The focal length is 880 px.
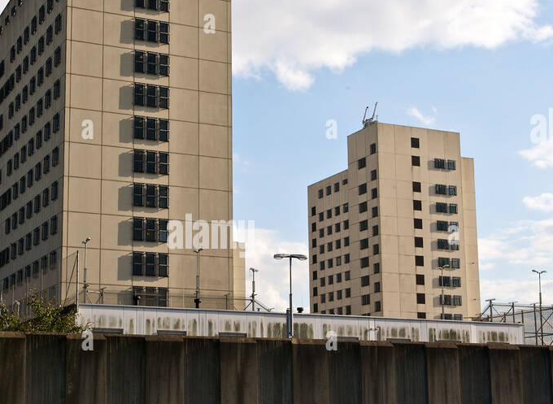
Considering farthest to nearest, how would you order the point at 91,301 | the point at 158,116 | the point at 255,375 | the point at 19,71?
the point at 19,71, the point at 158,116, the point at 91,301, the point at 255,375

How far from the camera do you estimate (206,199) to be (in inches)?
2614

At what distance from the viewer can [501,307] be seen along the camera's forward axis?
59.3m

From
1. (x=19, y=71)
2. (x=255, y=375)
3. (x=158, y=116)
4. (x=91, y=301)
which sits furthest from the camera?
(x=19, y=71)

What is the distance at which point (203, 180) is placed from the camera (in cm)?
6663

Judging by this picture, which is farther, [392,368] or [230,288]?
[230,288]

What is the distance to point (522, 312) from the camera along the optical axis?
57.3 m

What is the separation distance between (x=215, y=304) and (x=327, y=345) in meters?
34.5

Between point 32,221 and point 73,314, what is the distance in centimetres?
3097

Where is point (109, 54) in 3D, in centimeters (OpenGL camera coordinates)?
(-1261, 1113, -6644)

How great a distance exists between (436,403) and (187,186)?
135 ft

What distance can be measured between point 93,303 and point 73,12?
25.7m

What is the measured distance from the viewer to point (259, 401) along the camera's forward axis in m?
24.7

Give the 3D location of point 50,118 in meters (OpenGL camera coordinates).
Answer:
(-17.65, 6.54, -68.01)

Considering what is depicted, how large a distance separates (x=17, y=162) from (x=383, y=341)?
56957 millimetres

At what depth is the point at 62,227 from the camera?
61839 mm

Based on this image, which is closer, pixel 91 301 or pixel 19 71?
pixel 91 301

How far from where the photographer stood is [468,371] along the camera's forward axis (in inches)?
1105

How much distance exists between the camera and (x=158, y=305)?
60541mm

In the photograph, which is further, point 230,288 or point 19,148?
point 19,148

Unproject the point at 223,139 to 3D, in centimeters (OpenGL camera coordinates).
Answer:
(-415, 482, -6832)

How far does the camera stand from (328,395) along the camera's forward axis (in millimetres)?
25604

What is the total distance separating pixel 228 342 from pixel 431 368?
6.85 metres
